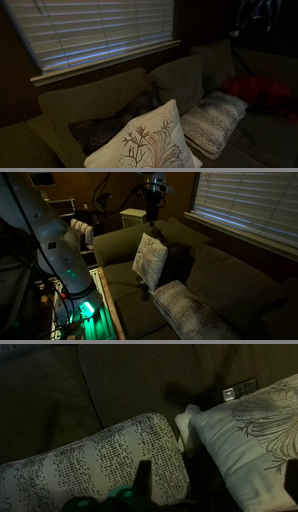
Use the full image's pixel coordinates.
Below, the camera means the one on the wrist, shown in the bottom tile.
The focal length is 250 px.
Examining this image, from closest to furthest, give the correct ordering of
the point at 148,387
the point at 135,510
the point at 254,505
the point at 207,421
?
1. the point at 135,510
2. the point at 254,505
3. the point at 207,421
4. the point at 148,387

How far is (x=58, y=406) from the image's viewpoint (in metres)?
0.842

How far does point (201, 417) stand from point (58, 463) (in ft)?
1.404

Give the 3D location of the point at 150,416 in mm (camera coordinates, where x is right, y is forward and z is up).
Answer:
(4, 714, 31)

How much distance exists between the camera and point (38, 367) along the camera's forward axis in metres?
0.817

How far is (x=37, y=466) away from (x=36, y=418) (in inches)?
7.38

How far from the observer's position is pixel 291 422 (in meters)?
0.529

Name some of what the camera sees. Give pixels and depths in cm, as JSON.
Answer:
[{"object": "speckled white pillow", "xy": [90, 469], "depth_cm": 69.1}, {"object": "remote", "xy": [230, 393], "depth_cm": 77.5}]

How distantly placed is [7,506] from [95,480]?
26.3cm

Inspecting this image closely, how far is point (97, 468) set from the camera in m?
0.690

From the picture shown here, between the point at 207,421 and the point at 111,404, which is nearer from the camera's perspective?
the point at 207,421

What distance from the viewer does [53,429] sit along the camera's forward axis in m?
0.858

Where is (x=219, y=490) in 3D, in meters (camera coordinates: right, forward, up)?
(0.189, 0.652, -0.167)

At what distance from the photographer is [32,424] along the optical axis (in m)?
0.855

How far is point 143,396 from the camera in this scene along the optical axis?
79.9cm

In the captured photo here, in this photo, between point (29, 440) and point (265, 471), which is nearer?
point (265, 471)

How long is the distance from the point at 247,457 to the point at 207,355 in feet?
1.240

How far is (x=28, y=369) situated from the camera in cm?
82.0
